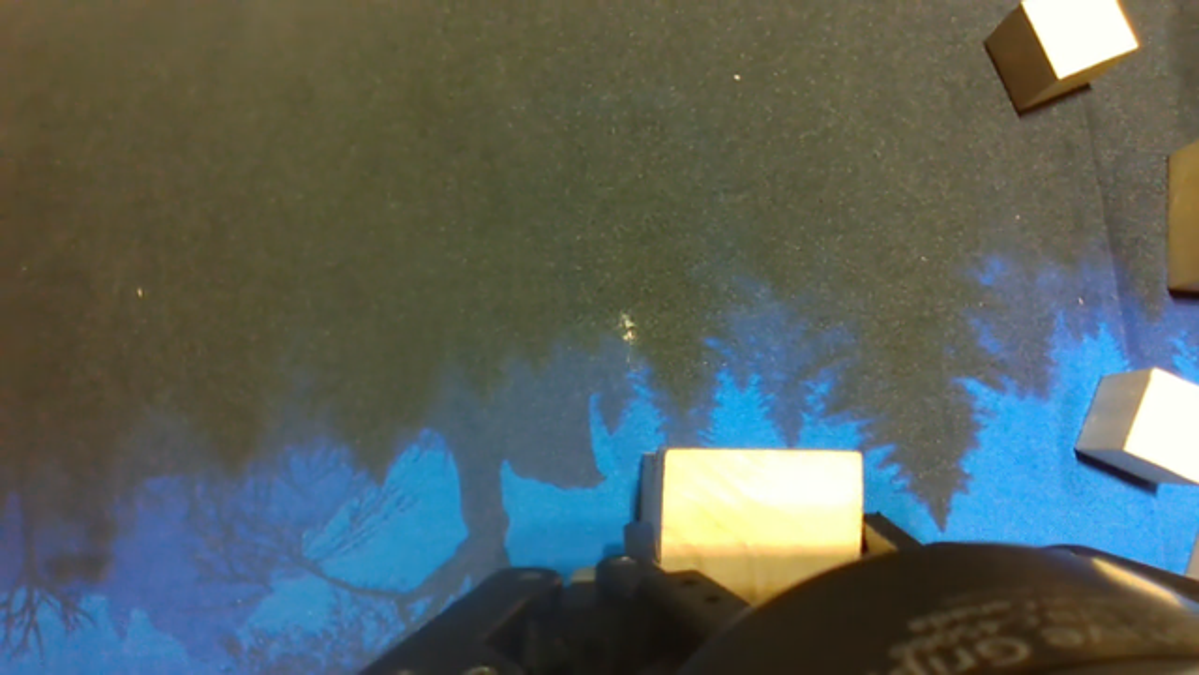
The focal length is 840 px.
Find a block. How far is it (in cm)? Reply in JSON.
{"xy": [1138, 434], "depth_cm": 27.1}
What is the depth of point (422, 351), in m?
0.299
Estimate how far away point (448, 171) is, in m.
0.307
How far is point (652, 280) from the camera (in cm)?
30.4
